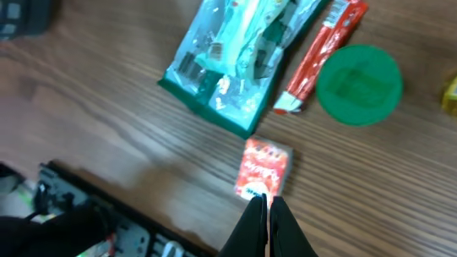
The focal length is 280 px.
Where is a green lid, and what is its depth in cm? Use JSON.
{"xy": [357, 84], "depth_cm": 21.9}
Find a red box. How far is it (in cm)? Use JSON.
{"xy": [263, 168], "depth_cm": 31.7}
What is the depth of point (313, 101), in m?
0.32
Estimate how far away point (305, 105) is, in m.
0.32
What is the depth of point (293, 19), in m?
0.30
